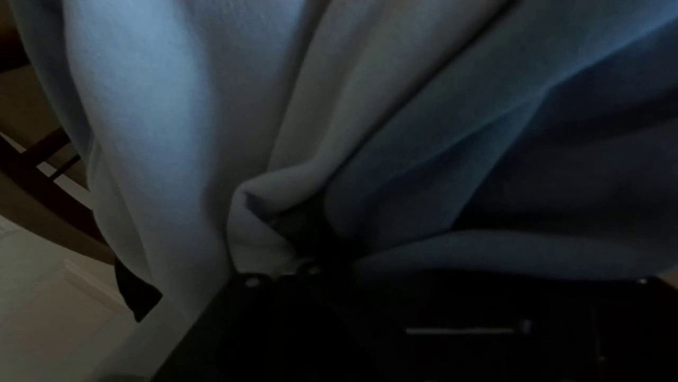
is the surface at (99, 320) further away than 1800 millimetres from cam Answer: nope
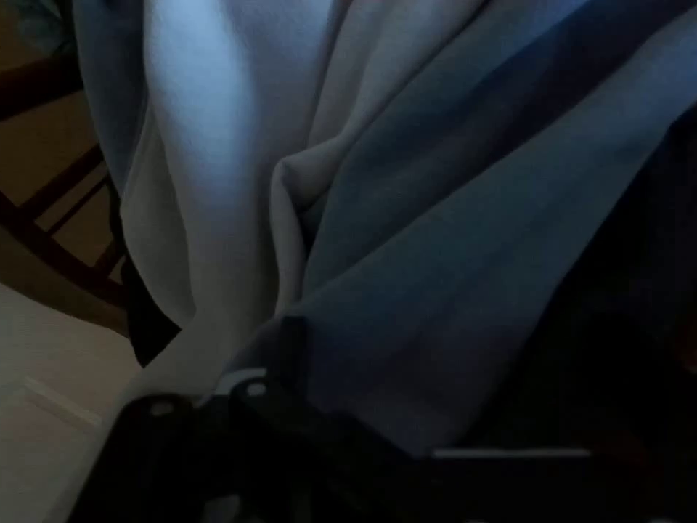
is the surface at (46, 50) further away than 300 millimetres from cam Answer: yep
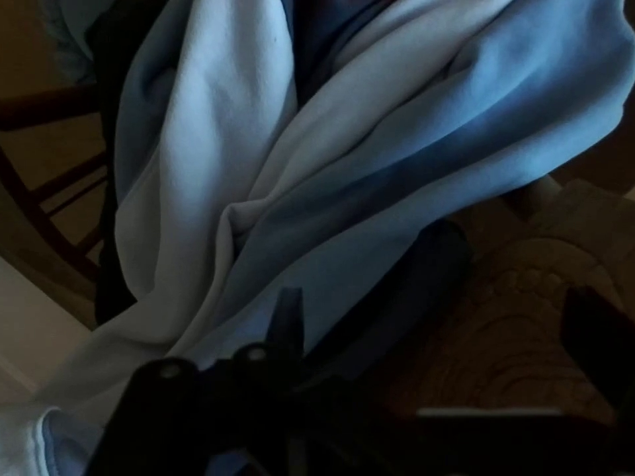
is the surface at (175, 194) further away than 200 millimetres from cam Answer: yep
